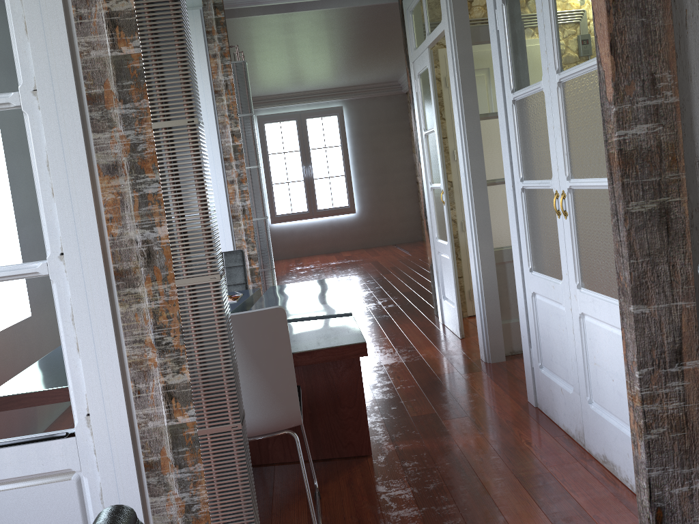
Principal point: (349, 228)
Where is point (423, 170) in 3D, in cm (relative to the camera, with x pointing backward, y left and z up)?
(-503, -62, 48)

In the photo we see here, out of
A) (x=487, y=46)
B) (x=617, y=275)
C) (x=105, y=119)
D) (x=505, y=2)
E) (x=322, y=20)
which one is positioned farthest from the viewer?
(x=322, y=20)

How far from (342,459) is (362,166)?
8755mm

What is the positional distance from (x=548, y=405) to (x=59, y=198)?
8.04 feet

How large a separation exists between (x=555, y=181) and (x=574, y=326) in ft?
2.05

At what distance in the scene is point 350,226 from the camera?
11.4 m

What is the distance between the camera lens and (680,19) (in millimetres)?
1589

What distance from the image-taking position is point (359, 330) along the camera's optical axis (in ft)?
8.37

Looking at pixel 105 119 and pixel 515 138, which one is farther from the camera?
pixel 515 138

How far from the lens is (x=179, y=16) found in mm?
1492

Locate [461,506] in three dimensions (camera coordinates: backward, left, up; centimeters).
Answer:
(-232, -43, -107)

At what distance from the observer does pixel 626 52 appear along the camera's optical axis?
1539 millimetres

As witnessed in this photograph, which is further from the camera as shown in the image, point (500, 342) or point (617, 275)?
point (500, 342)

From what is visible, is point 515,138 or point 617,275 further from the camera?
point 515,138

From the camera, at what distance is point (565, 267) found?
2590 millimetres

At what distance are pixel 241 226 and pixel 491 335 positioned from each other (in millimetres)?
2028

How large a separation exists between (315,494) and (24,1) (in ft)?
6.76

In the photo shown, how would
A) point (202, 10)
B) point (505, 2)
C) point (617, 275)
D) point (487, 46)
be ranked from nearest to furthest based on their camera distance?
point (617, 275) → point (505, 2) → point (487, 46) → point (202, 10)

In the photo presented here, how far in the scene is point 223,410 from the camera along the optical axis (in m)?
1.57

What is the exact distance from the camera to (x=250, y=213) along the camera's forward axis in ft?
15.3

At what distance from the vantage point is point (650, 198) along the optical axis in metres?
1.57

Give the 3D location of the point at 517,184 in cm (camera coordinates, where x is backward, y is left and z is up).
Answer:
(-302, -84, 22)

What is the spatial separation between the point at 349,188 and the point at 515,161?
8225 mm
